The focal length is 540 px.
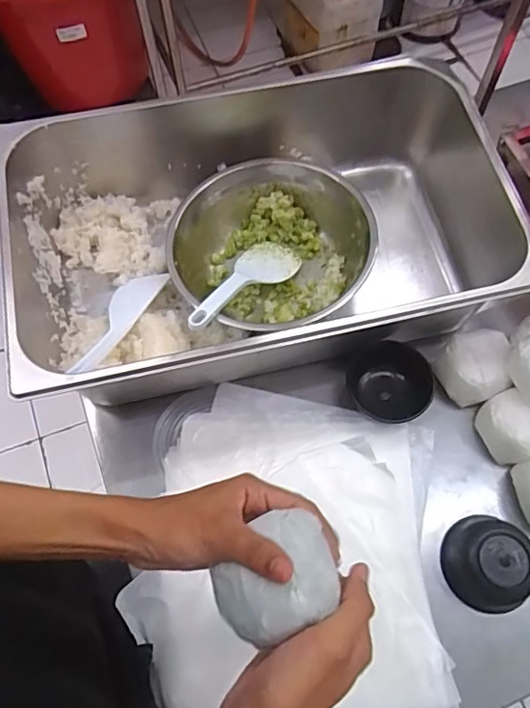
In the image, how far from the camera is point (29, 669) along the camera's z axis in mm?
315

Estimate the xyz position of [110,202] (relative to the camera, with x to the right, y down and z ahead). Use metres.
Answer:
(-0.196, -0.191, 0.694)

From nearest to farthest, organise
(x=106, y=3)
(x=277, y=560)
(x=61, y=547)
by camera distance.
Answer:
(x=277, y=560), (x=61, y=547), (x=106, y=3)

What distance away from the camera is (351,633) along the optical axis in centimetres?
31.4

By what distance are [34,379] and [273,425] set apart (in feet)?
0.836

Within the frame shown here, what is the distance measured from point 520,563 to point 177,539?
0.345 metres

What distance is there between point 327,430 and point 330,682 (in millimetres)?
317

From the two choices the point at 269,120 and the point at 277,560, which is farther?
the point at 269,120

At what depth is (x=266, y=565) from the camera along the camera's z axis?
31.5 centimetres

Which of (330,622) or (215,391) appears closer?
(330,622)

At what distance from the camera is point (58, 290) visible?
63.9 cm

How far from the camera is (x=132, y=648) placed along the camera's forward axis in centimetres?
45.0

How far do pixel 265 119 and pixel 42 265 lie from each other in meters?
0.317

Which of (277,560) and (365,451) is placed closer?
(277,560)

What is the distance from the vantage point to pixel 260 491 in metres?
0.377

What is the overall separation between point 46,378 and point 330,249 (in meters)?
0.370

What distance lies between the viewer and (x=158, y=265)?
677 mm

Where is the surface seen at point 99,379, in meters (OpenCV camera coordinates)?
(-0.147, 0.022, 0.484)

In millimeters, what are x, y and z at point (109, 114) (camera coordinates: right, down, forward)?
(-171, -263, 604)

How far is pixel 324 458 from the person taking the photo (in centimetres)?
58.3

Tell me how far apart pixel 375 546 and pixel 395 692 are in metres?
0.130

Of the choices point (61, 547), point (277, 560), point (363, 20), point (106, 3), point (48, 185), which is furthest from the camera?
point (363, 20)

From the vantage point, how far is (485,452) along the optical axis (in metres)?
0.594
